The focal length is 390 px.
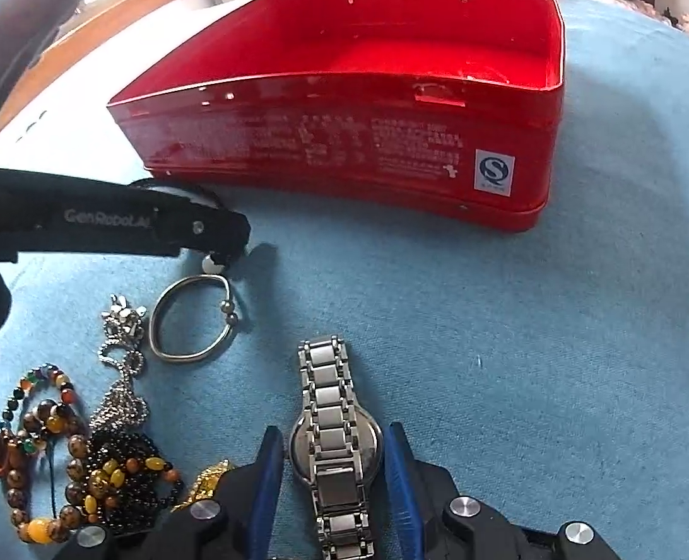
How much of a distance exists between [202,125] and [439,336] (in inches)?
6.11

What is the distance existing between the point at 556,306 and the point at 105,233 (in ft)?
0.577

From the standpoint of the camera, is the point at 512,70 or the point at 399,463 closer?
the point at 399,463

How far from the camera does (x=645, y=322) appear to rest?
0.129 metres

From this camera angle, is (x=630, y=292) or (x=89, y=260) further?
(x=89, y=260)

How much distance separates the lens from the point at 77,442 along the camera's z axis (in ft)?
0.434

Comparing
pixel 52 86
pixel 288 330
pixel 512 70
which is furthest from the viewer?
pixel 52 86

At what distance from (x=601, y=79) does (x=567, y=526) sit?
0.333m

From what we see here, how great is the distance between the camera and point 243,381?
0.150 m

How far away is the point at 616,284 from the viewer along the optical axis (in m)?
0.141

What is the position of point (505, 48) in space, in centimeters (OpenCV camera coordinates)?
(13.7, -20.5, 27.3)

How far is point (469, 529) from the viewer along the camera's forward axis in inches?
2.50

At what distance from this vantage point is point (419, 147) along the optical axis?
5.84 inches

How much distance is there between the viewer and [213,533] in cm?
6.3

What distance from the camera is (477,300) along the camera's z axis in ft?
0.494

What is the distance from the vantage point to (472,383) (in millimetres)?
132

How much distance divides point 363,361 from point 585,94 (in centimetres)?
26.2

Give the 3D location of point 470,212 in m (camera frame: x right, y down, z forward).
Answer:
(0.056, -0.031, 0.165)

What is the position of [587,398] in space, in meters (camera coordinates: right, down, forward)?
(0.090, 0.040, 0.118)

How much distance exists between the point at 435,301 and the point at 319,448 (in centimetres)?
7.6

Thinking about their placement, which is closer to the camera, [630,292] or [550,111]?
[550,111]

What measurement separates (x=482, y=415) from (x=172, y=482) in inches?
4.73

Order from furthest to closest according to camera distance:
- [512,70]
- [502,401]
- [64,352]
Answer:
1. [512,70]
2. [64,352]
3. [502,401]
